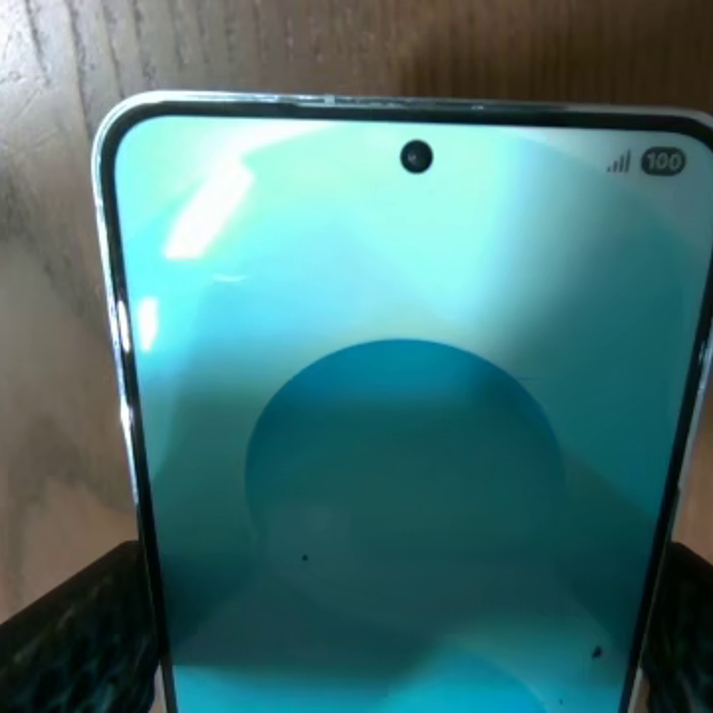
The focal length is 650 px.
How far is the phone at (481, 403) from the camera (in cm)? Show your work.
Real size: about 7.2 cm
Edges: (121, 403), (700, 403)
Size in the image = 700 - 121 = 579 px
Distance from the camera = focal length * real size / size in the image = 650 * 7.2 / 579 = 8.1 cm
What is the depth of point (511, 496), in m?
0.083
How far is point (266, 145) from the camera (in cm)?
7.0
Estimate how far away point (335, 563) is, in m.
0.087
